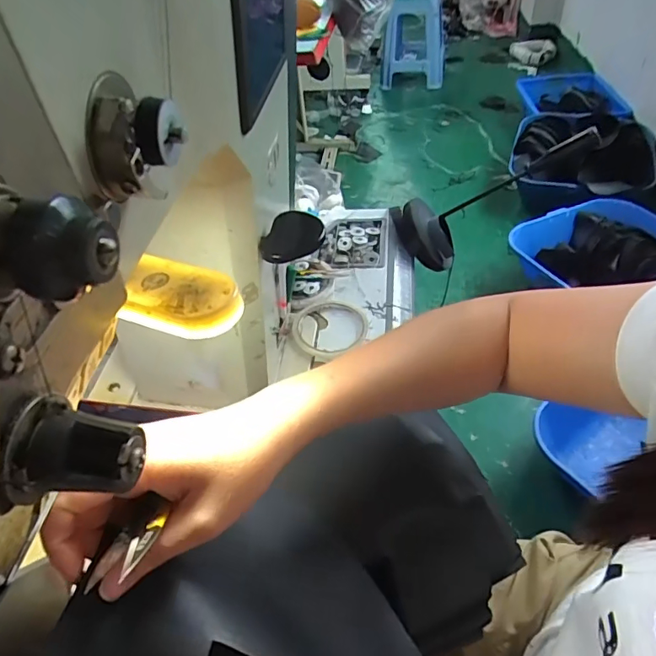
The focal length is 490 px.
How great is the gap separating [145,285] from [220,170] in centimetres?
11.8

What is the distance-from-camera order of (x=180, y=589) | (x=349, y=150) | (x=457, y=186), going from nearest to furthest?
(x=180, y=589) < (x=457, y=186) < (x=349, y=150)

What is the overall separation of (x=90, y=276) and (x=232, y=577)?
24.1cm

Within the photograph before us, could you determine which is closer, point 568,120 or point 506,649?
point 506,649

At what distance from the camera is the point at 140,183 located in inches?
6.23

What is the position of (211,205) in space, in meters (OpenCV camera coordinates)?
(-0.077, -0.081, 0.323)

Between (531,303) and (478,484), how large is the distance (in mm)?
158

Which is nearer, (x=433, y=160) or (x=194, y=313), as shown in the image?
(x=194, y=313)

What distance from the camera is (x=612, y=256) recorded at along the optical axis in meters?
1.673

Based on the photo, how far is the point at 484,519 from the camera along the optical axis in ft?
1.280

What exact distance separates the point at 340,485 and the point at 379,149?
8.122 ft

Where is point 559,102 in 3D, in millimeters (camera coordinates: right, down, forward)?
(1093, -1065, 2320)

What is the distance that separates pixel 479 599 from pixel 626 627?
140mm

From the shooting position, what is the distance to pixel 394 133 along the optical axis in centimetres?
270.4

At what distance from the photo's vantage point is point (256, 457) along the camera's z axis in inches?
9.44

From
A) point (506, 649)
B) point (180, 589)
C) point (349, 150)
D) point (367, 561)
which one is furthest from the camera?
point (349, 150)

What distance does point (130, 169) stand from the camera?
154 mm

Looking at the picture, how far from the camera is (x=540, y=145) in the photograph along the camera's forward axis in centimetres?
197.3

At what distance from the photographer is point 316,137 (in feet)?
8.791

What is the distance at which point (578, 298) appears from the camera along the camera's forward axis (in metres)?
0.352

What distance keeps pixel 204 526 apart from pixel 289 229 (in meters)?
0.231

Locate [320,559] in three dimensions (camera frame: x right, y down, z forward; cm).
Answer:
(-0.5, 16.8, 35.7)

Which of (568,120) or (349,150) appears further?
(349,150)
